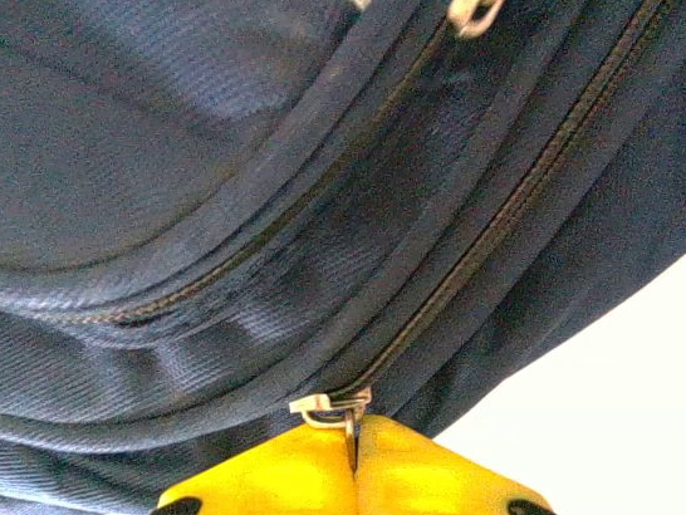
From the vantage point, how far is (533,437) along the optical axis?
0.539 ft

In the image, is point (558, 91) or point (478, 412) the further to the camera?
point (478, 412)

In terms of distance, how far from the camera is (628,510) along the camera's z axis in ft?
0.516

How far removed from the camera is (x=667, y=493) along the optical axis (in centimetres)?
15.5

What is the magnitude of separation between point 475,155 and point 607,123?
3.1 centimetres

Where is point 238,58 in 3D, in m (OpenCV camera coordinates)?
(-0.018, -0.033, 0.083)

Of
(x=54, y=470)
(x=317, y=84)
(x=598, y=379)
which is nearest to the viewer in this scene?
(x=317, y=84)

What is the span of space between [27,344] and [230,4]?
0.244ft

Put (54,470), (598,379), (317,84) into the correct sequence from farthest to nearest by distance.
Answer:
(598,379) > (54,470) > (317,84)

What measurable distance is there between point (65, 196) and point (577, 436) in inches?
6.42

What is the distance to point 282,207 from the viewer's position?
84 millimetres

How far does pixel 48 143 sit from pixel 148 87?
0.021 m

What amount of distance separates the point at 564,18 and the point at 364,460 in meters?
0.083

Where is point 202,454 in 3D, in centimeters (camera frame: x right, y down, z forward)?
(-3.2, 4.6, 11.4)

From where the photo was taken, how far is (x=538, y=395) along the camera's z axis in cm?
16.4

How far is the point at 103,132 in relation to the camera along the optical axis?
8.8cm

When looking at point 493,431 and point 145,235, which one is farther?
point 493,431

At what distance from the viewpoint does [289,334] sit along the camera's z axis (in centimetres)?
9.5

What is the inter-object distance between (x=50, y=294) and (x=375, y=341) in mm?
58

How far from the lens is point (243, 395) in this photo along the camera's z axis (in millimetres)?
95

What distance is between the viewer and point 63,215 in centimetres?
8.6

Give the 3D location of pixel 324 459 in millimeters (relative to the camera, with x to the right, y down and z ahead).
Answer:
(-3, 31, 74)

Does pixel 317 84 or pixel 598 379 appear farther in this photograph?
pixel 598 379
